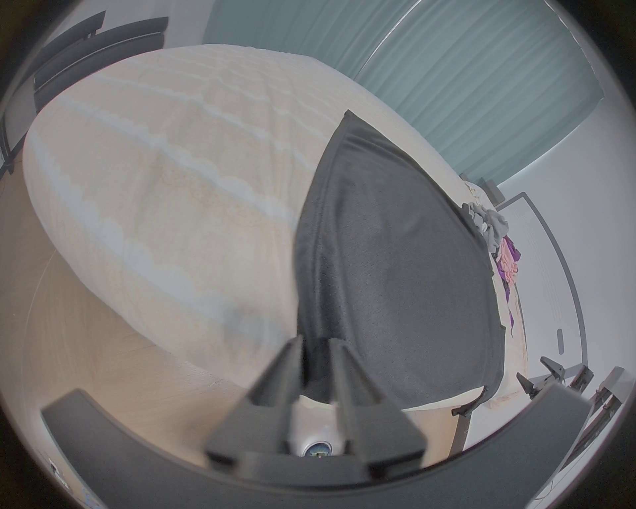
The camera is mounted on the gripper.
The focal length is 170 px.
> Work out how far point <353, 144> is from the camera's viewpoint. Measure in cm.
22.1 cm
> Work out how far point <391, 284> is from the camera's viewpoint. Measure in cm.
15.5 cm
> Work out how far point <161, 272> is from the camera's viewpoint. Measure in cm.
7.4 cm
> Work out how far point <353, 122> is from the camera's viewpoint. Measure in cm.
26.5 cm
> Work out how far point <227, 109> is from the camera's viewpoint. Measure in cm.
14.1 cm
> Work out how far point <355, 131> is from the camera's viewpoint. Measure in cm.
24.6 cm
